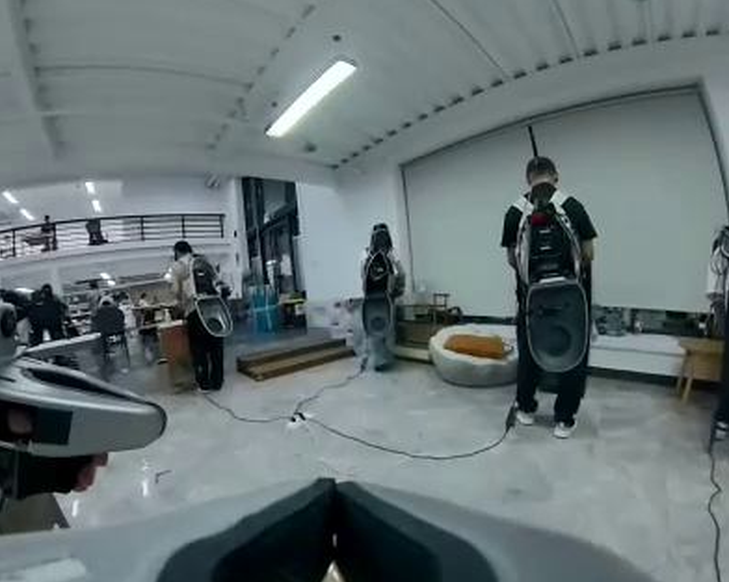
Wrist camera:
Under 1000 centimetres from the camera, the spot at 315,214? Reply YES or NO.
YES
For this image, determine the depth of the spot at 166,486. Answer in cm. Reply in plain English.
In this image, the depth of the spot at 166,486 is roughly 109 centimetres.
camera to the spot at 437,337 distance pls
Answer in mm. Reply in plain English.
In this image, the depth of the spot at 437,337 is roughly 3025 millimetres.
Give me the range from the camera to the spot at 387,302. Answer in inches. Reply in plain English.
The z-distance from the camera to the spot at 387,302 is 127 inches.
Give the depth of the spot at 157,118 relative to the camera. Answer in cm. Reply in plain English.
The spot at 157,118 is at a depth of 241 centimetres.
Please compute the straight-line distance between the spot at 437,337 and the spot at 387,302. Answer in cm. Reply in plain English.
The direct distance between the spot at 437,337 and the spot at 387,302 works out to 69 centimetres.
